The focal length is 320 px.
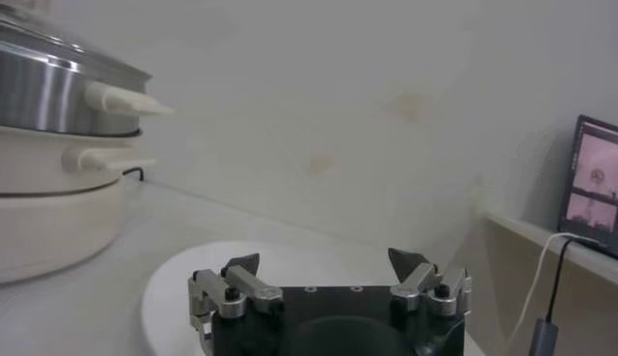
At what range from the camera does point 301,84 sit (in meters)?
0.66

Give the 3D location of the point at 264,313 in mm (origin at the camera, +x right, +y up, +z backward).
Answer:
(-21, -59, -144)

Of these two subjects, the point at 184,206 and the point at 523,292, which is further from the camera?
the point at 523,292

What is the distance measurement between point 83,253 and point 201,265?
126 mm

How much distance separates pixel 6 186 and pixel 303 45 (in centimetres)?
53.6

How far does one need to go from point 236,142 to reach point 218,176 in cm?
8.3

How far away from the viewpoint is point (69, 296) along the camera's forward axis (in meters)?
0.30

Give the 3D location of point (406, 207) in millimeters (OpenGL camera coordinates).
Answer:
(213, -53, -715)

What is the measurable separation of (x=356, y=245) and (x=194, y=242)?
346 mm

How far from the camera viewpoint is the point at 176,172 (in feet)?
2.24

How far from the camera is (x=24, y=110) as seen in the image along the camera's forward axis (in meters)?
0.25

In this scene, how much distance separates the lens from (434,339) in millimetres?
130

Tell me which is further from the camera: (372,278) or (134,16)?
(134,16)

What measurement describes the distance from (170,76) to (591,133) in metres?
0.90

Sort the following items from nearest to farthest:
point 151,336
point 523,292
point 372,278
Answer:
point 151,336
point 372,278
point 523,292

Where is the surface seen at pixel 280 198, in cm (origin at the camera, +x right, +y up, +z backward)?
(-6.8, -3.3, -70.0)

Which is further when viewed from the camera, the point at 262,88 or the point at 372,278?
the point at 262,88

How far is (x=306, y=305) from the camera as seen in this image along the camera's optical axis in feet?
0.49

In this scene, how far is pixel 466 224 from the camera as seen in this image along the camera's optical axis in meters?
0.73

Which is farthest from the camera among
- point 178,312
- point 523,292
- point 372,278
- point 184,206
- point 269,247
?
point 523,292

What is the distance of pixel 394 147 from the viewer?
2.266 ft

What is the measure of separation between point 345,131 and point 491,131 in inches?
12.80

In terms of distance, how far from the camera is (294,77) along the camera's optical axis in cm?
65.9
